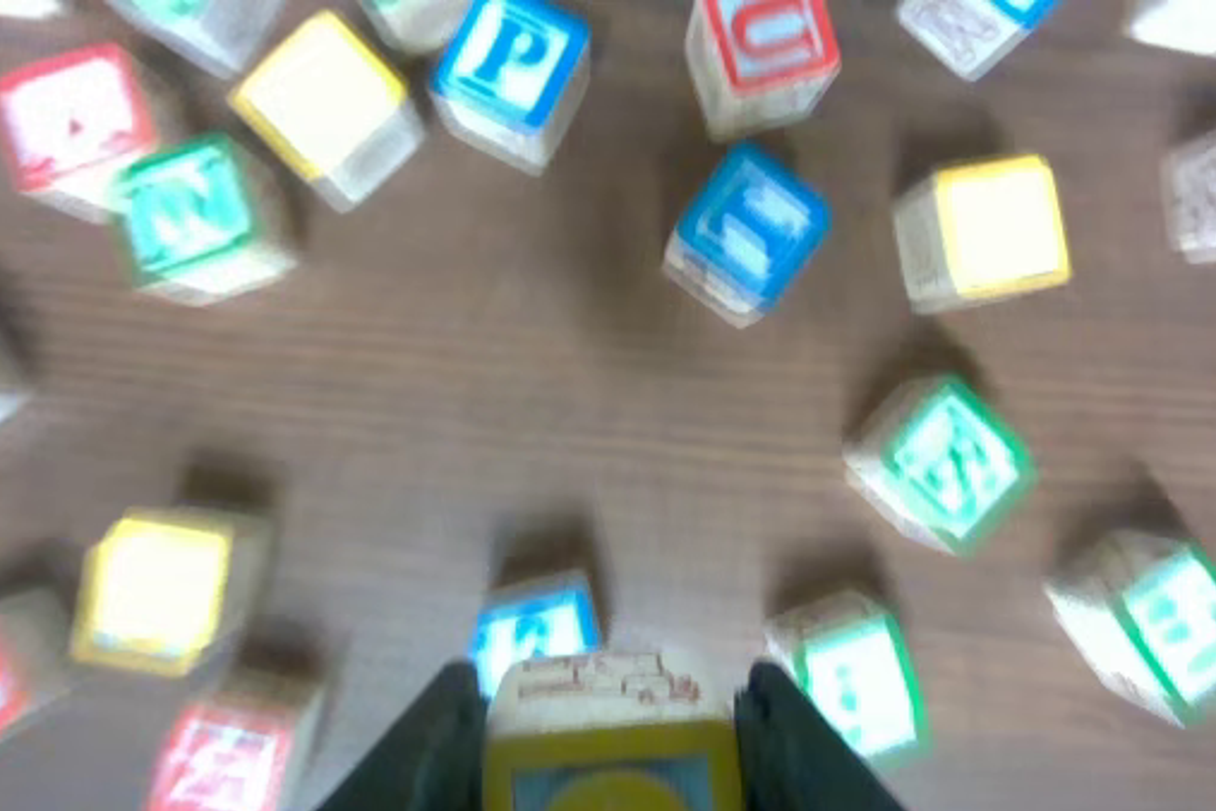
width of the yellow block near [322, 92] in cm? A rough figure will do. Leave out the unit.
3
Camera-to-blue-bordered cube near [754, 224] range in cm? A rough figure will do. Leave out the unit.
20
